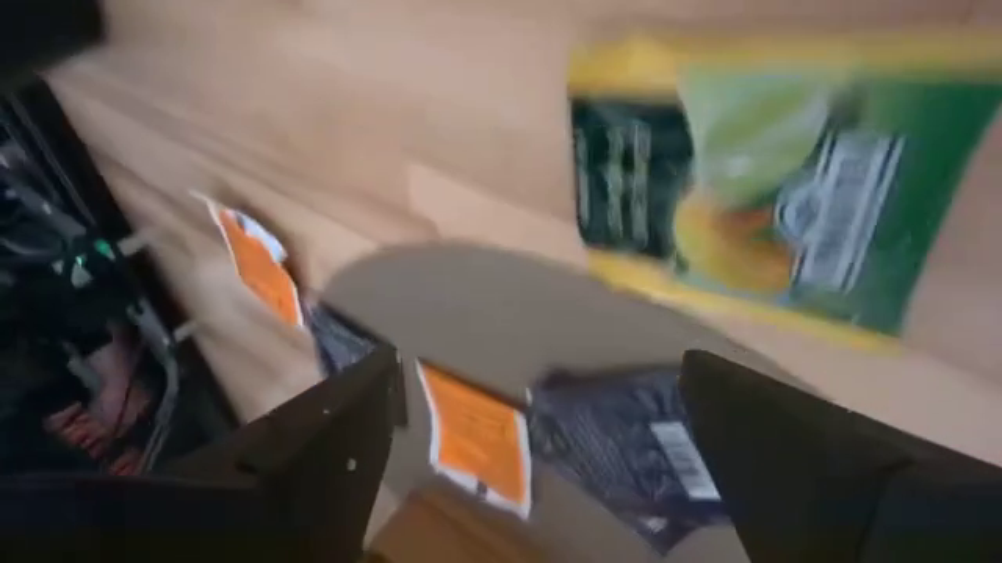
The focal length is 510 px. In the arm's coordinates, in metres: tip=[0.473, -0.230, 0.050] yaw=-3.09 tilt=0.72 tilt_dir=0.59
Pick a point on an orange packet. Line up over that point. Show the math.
Orange packet: at (478, 454)
Where the gripper would land: (639, 264)
Offset right in the picture ≈ -0.058 m
Offset up in the picture ≈ -0.148 m
Picture right, in the arm's axes = (cos(yaw), sin(yaw)) = (cos(-3.09), sin(-3.09)) = (-0.999, -0.052)
Picture up, in the arm's axes = (-sin(yaw), cos(yaw)) = (0.052, -0.999)
Move = offset right × picture right + offset up × picture up = -0.058 × (-0.999, -0.052) + (-0.148) × (0.052, -0.999) = (0.050, 0.151) m
Target = tip + move = (0.473, -0.230) + (0.050, 0.151) = (0.523, -0.079) m
Length of the move = √(0.050² + 0.151²) = 0.159 m
Lined up before the move (within 0.02 m)? 0.159 ≥ 0.02, so no
